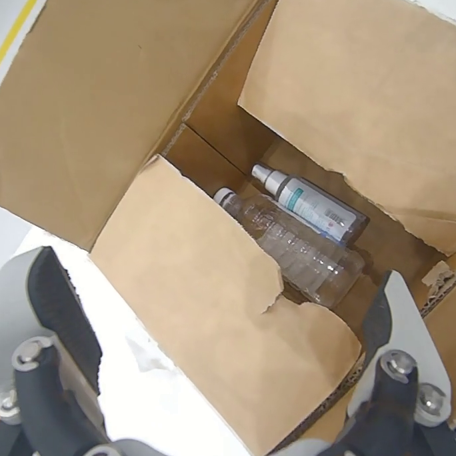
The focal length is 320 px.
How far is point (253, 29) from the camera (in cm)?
26.2
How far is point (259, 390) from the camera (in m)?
0.219
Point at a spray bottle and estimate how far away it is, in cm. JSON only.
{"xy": [312, 207], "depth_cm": 33.7}
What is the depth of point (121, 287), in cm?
27.5
